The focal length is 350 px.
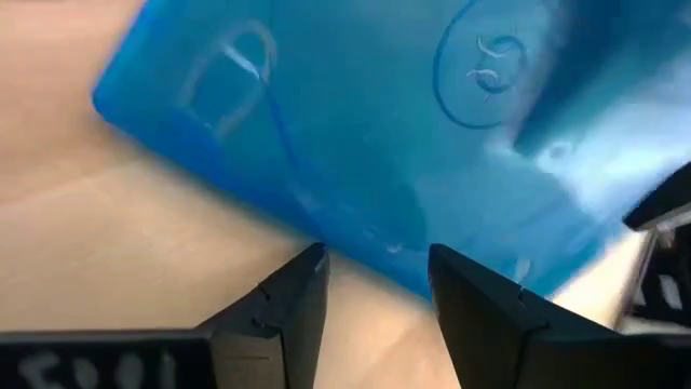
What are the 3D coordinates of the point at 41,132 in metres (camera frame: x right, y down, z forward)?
(-0.078, -0.017, 0.088)

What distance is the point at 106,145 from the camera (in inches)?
3.82

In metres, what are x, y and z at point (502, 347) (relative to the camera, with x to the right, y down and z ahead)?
(0.029, 0.028, 0.065)

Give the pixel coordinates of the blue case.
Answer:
(356,141)

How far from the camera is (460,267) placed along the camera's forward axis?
0.086 metres

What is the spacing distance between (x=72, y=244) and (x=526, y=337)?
10.8 centimetres

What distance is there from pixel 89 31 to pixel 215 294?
8.4cm

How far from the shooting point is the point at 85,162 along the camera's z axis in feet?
0.308

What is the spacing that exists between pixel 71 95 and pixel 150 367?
0.090 meters

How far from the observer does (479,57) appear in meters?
0.135

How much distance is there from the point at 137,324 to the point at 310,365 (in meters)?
0.054

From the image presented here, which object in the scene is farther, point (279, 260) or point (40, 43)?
point (279, 260)

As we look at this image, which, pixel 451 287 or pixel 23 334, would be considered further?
pixel 451 287

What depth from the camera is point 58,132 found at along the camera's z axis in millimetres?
90

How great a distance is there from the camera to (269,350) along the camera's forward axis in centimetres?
5.1

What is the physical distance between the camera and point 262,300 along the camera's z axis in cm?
6.8

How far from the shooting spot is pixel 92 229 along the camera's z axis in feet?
0.308

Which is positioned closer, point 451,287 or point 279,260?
point 451,287
